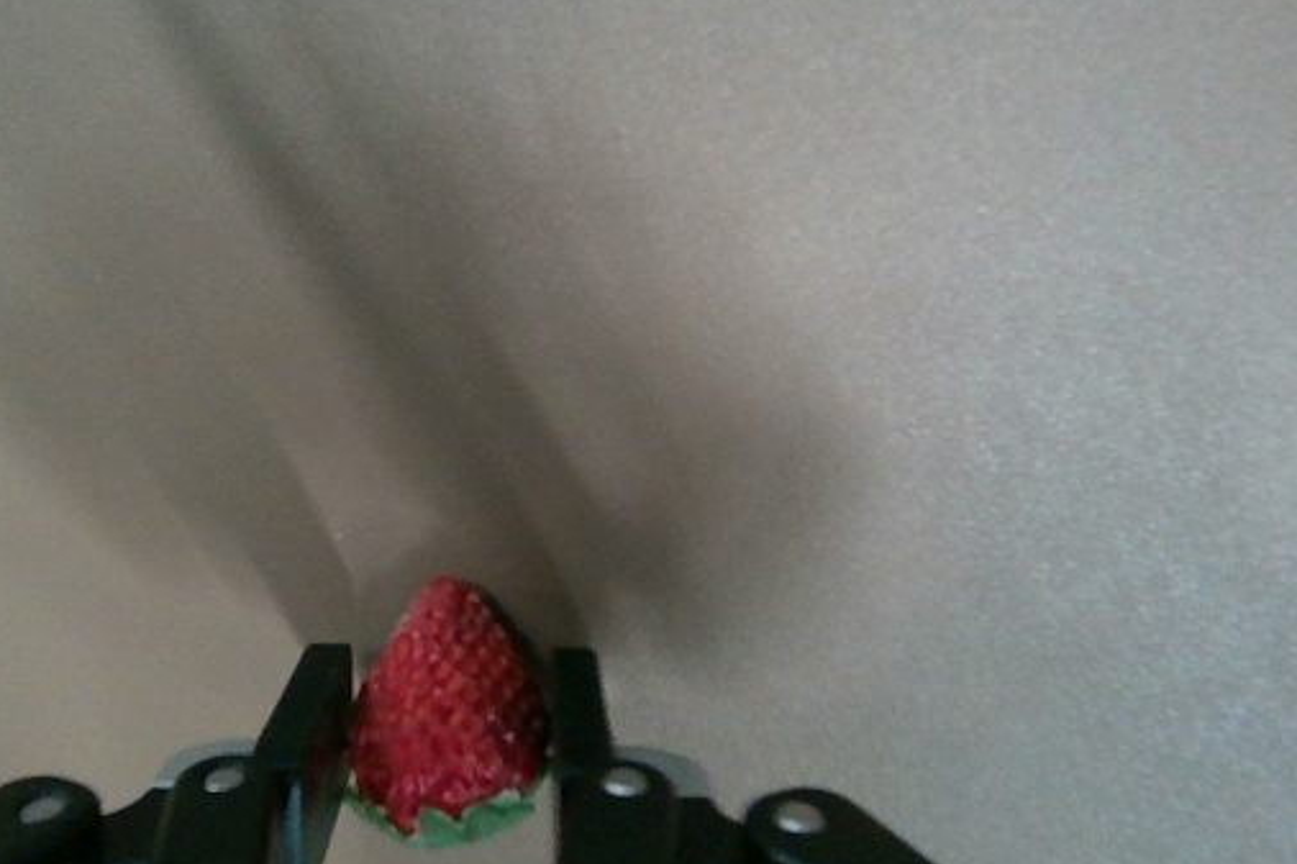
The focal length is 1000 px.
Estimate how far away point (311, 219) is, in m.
0.147
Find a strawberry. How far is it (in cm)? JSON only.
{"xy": [444, 711], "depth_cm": 14.0}
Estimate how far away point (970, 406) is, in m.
0.132
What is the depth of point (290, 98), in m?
0.143
